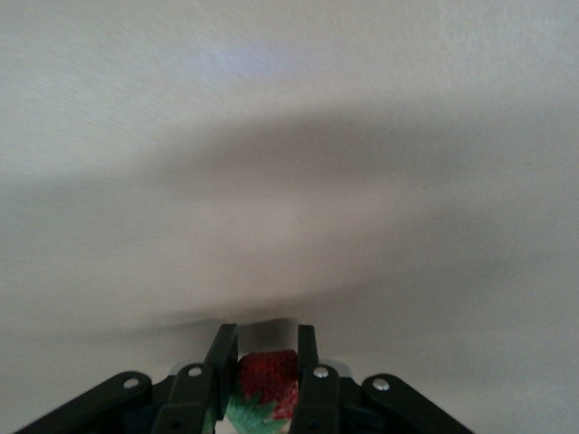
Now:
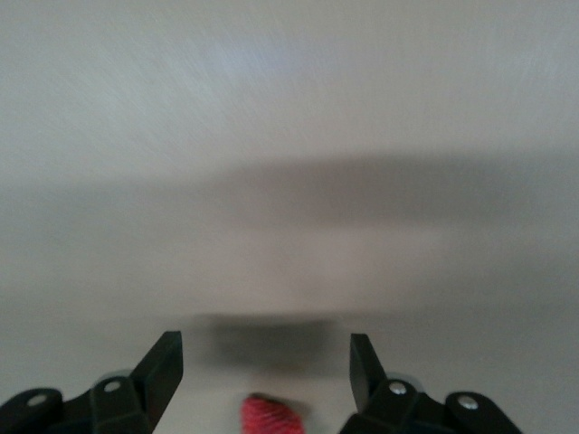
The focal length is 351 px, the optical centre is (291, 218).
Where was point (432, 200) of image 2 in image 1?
[405, 236]
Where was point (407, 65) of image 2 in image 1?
[371, 111]
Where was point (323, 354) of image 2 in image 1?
hidden
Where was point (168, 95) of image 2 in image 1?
[128, 158]
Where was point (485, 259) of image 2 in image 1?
[456, 284]
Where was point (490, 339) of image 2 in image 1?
[466, 354]
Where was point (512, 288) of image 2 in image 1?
[482, 307]
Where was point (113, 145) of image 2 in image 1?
[73, 213]
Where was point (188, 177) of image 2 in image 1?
[159, 238]
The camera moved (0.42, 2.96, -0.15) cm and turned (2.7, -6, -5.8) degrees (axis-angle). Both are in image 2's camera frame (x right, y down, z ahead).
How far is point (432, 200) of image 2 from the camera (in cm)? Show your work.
In image 1: (405, 236)
Lens distortion: small
Without the rotation = (405, 236) rotated by (-2.7, 6, 5.8) degrees = (444, 268)
Parallax in y = 268 - 200 = 68 px
Pixels from centre = 268 - 218 = 50 px
Depth = (focal length · move down - pixels from centre · move ahead) / parallax = (351 · 2.96 - 50 · (-0.15)) / 68 = (1038.96 - (-7.5)) / 68 = 1046.46 / 68 = 15.4 cm
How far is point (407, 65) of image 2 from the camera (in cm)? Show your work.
In image 1: (371, 111)
Lens distortion: small
Without the rotation = (371, 111) rotated by (-2.7, 6, 5.8) degrees = (419, 136)
Parallax in y = 136 - 65 = 71 px
Pixels from centre = 136 - 218 = -82 px
Depth = (focal length · move down - pixels from centre · move ahead) / parallax = (351 · 2.96 - (-82) · (-0.15)) / 71 = (1038.96 - 12.3) / 71 = 1026.66 / 71 = 14.5 cm
